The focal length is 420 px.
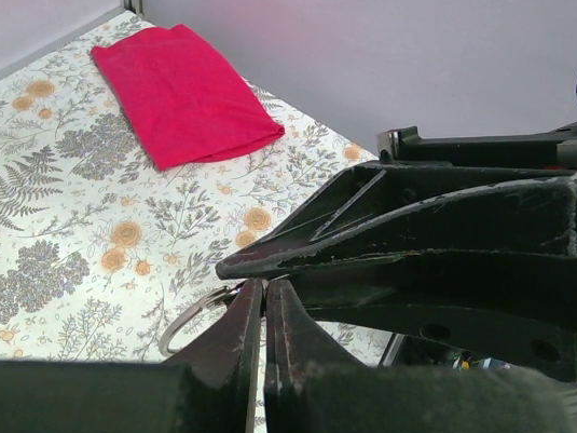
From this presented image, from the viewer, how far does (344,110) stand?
0.774 meters

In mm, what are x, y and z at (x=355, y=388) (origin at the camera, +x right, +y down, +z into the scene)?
(5, 13, 32)

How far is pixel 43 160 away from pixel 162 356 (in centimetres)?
33.2

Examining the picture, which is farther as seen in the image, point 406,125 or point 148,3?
point 148,3

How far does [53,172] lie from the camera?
57.3 cm

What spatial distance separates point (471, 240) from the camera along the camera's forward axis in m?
0.127

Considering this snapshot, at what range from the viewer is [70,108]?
0.642 meters

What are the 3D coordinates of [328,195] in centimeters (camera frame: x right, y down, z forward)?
(1.7, -0.9, 18.7)

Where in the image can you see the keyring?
[187,318]

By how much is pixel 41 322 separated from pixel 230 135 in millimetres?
376

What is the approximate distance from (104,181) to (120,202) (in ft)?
0.138

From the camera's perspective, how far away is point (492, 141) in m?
0.155

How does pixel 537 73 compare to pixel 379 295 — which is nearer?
pixel 379 295

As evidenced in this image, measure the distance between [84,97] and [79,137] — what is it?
0.086 metres

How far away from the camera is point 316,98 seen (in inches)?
31.00

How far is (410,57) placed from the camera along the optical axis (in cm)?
65.8

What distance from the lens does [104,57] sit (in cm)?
70.5

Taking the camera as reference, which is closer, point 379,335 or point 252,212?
point 379,335
